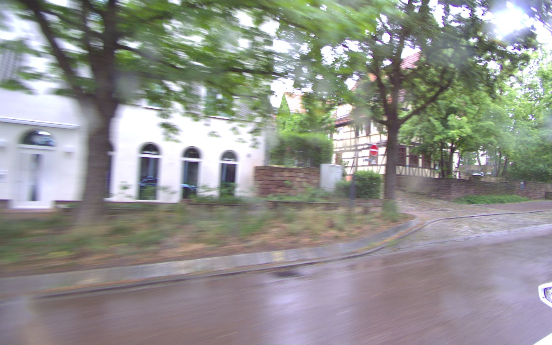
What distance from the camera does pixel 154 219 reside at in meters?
6.56

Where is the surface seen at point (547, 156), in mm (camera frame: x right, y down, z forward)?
(23718, -1545, 24954)

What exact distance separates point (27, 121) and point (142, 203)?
5.17 meters

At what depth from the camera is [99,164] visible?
234 inches

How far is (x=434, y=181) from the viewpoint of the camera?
61.2 ft

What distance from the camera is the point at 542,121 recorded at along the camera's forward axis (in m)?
18.5

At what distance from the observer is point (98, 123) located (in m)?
5.93

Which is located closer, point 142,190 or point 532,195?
point 142,190

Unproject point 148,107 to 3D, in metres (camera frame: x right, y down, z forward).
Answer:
(-5.50, -2.72, 12.02)

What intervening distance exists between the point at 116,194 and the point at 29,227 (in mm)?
6774

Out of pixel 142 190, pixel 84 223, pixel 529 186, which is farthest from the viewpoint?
pixel 529 186

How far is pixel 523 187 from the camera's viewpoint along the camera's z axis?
2229cm

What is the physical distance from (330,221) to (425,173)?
1947 centimetres

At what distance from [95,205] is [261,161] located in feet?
29.3

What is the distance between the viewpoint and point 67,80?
5537 millimetres

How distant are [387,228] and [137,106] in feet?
34.9

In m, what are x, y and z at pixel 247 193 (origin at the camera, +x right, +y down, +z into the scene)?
(-1.47, 0.87, 13.76)

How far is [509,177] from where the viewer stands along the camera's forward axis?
2630 cm

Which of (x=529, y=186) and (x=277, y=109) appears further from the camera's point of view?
(x=529, y=186)

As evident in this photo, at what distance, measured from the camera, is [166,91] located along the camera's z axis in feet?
16.2

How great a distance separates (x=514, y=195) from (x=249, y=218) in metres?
22.4

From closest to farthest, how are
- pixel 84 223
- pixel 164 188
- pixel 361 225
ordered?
pixel 84 223 < pixel 361 225 < pixel 164 188

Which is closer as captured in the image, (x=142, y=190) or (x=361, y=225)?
(x=361, y=225)
